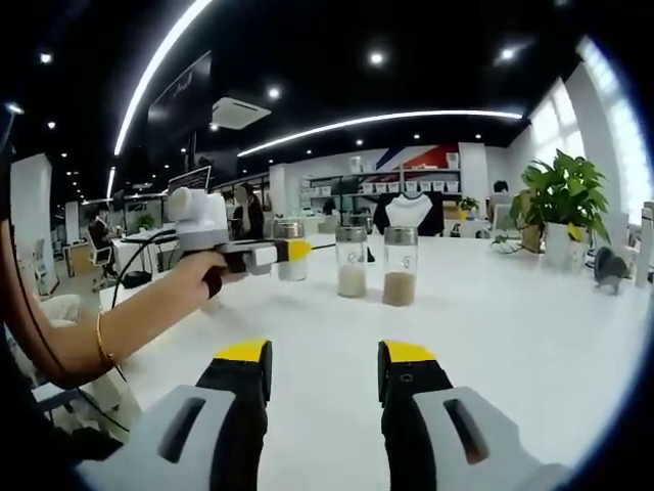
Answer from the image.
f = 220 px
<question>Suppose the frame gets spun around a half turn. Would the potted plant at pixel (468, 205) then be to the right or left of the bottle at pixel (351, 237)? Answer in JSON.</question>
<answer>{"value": "left"}</answer>
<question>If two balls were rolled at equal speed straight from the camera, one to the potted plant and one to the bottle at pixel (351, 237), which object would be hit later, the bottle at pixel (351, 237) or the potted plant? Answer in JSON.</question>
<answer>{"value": "the potted plant"}</answer>
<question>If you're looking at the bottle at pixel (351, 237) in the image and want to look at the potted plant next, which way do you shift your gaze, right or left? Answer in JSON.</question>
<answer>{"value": "right"}</answer>
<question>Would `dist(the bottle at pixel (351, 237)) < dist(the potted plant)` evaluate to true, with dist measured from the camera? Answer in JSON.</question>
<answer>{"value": "yes"}</answer>
